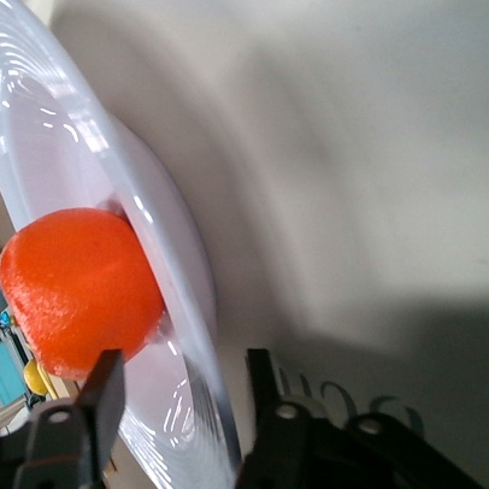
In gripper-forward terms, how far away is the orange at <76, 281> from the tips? 14 millimeters
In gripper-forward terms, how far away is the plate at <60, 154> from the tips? 81 millimeters
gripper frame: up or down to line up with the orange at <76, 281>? up
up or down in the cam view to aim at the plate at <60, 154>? up
